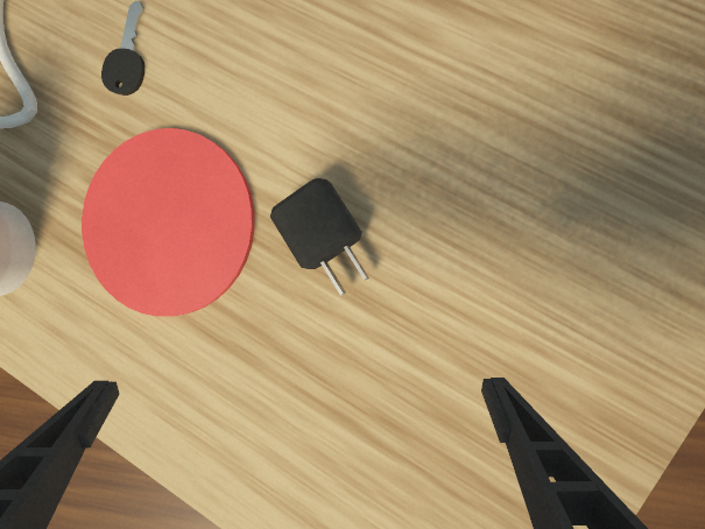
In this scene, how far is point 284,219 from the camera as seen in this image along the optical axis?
0.218 metres

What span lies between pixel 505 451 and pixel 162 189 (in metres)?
0.205

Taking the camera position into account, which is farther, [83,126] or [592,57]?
[83,126]

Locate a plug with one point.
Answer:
(317,227)

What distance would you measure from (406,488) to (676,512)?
0.112m

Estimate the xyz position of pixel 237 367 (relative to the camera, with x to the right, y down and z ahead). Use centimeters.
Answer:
(-5.7, 5.1, 24.5)

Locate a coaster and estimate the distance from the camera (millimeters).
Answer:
(168, 223), 249 millimeters

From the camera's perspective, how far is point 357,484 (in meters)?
0.232

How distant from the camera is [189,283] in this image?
24.6 centimetres

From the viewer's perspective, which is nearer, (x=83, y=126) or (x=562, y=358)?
(x=562, y=358)

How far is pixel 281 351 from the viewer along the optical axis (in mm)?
240

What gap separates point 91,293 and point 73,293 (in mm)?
11

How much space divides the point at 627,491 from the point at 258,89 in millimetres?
246

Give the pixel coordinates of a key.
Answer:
(125, 58)

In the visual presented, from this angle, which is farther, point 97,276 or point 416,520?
point 97,276

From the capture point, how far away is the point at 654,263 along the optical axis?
0.677ft

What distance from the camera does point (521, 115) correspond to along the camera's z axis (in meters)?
0.218

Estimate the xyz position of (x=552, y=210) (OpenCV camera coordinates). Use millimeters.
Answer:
(87, -24, 215)

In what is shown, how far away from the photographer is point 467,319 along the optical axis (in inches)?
8.74

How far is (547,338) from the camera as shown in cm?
21.5
